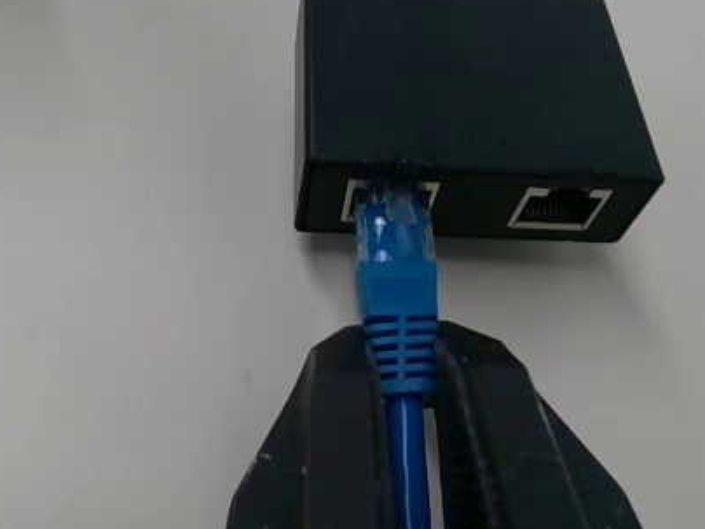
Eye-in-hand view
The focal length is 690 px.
which nearer pixel 414,332 vs pixel 239,171 = pixel 414,332
pixel 239,171 to pixel 414,332 straight line (cm) = 5.2
depth to pixel 506,103 (cm) = 10.9
pixel 423,208 camera depth (cm) = 10.8
est. distance pixel 210,405 to pixel 506,103 (cm) = 6.5
straight-line distance pixel 423,208 to pixel 308,220 (cm) = 2.0
range to pixel 308,220 (cm) = 11.6
